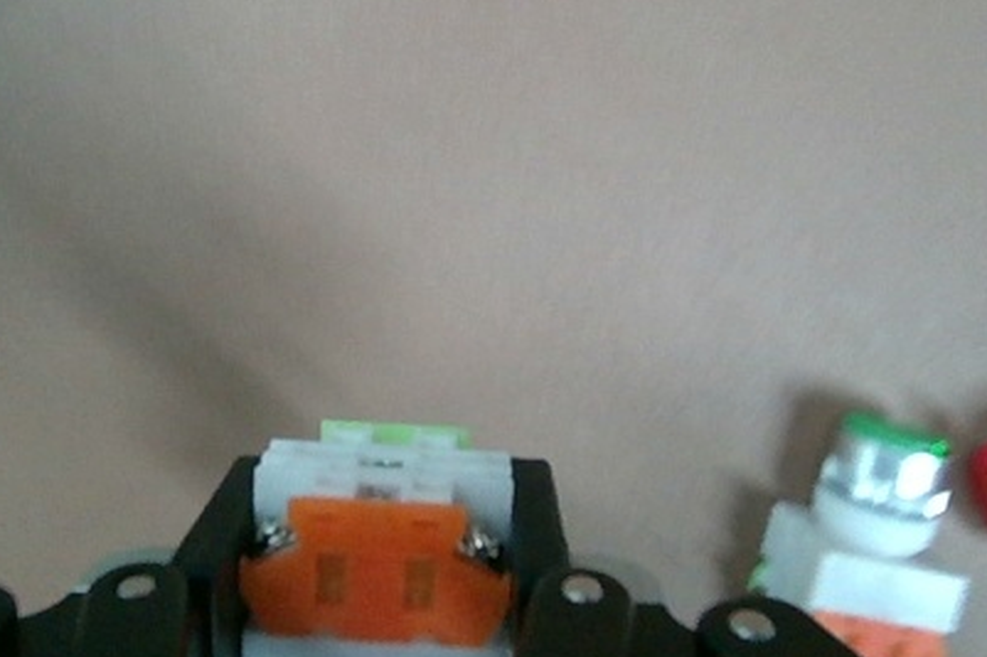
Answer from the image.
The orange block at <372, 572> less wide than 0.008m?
No.
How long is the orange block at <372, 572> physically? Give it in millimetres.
About 37mm.
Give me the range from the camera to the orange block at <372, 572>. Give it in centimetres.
About 12.6cm.
